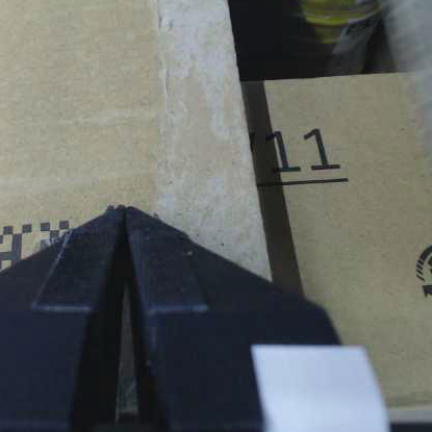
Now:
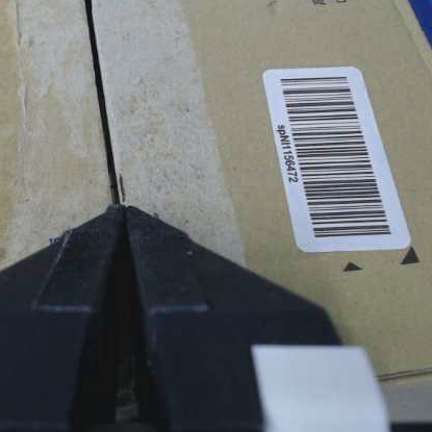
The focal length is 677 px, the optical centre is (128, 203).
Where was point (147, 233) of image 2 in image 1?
on the gripper
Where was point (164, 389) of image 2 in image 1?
on the gripper
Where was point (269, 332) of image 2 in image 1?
on the gripper
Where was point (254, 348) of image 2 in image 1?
on the gripper
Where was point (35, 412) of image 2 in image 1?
on the gripper
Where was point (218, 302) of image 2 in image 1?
on the gripper
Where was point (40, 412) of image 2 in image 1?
on the gripper
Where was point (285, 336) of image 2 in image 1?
on the gripper
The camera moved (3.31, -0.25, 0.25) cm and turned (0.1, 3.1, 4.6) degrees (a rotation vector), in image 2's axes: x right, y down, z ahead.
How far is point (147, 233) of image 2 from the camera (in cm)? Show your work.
In image 1: it moves with the camera, so can't triangulate
Depth ≈ 13.7 cm
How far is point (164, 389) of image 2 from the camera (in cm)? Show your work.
In image 1: it moves with the camera, so can't triangulate
Depth ≈ 7.6 cm
